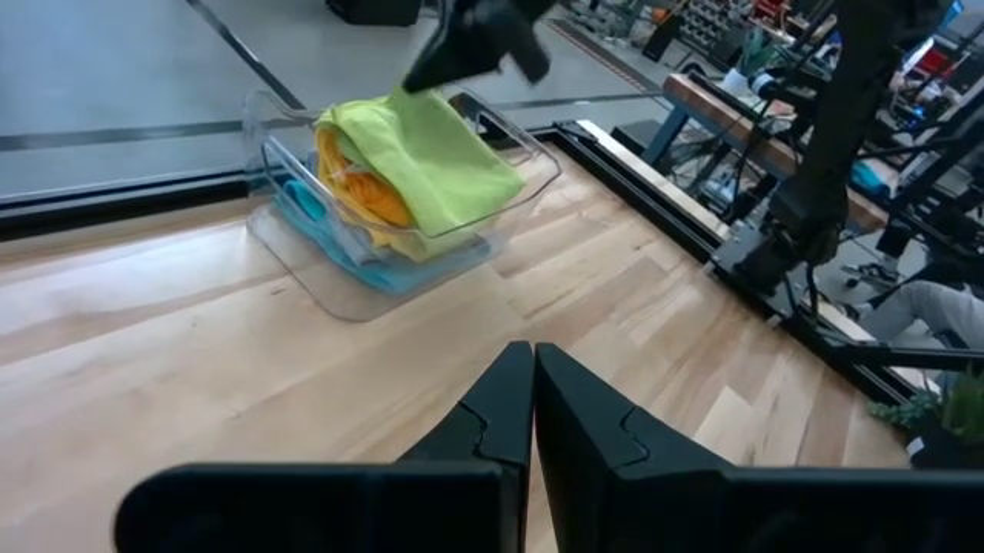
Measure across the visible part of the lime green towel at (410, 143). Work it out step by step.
Real span ≈ 14.2 cm
Edges: (367, 100), (484, 216)
Span in pixels = √((484 − 367)² + (216 − 100)²) = 165 px
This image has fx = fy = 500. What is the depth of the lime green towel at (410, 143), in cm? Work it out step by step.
Distance from the camera = focal length × real span ÷ span in pixels = 500 × 14.2 ÷ 165 = 43.0 cm
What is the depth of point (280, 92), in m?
2.30
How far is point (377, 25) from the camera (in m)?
3.33
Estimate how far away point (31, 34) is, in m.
1.92
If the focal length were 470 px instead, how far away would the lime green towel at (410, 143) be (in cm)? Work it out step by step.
Distance from the camera = focal length × real span ÷ span in pixels = 470 × 14.2 ÷ 165 = 40.4 cm
